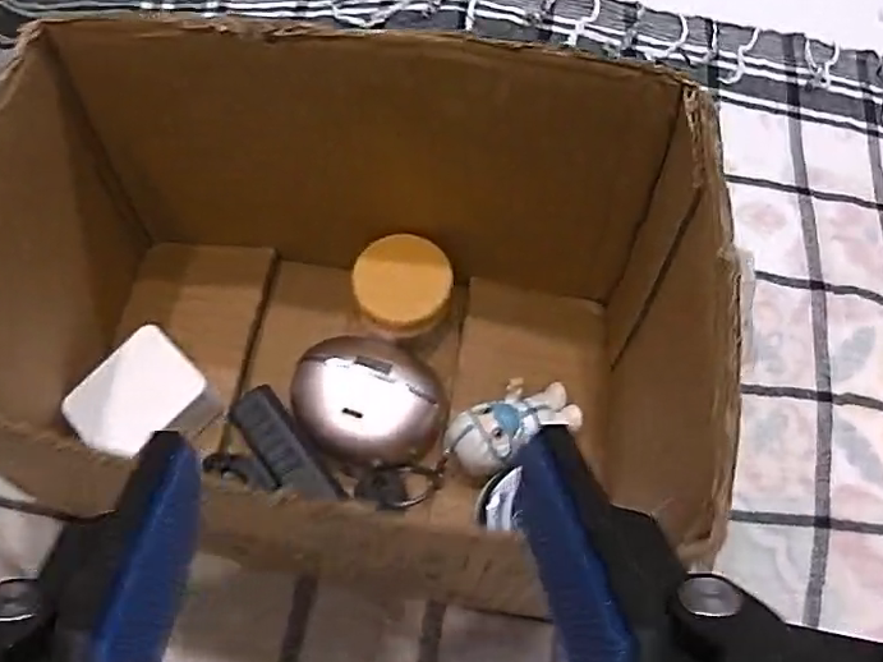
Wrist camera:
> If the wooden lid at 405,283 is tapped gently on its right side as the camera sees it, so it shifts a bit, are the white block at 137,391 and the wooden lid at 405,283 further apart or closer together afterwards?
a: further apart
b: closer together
b: closer together
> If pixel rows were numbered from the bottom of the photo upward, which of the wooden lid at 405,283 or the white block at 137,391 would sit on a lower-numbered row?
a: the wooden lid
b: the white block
b: the white block
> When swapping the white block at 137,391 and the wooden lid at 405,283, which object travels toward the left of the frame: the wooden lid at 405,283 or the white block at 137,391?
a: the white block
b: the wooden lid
b: the wooden lid
